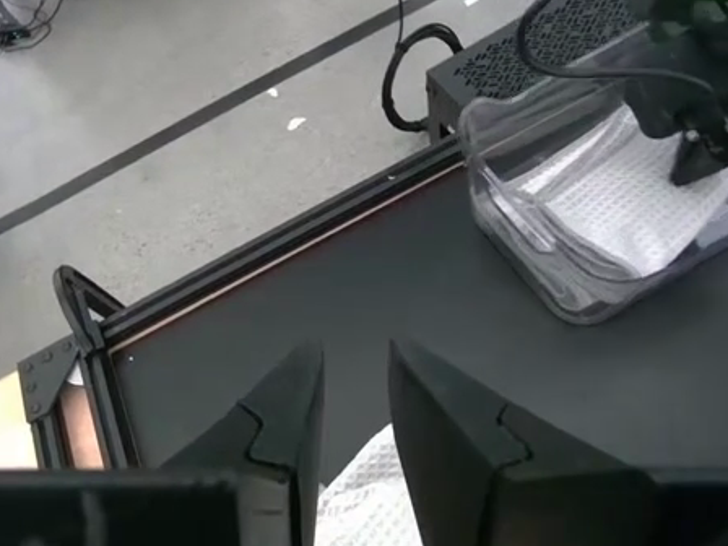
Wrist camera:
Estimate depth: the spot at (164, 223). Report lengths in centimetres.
~154.1 centimetres

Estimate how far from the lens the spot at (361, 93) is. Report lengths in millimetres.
~1631 millimetres

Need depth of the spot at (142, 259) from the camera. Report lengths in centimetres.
~149.6 centimetres

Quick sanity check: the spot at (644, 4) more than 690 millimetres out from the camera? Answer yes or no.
no

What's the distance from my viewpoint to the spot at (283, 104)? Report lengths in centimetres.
~166.9 centimetres

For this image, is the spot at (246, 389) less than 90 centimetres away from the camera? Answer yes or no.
yes

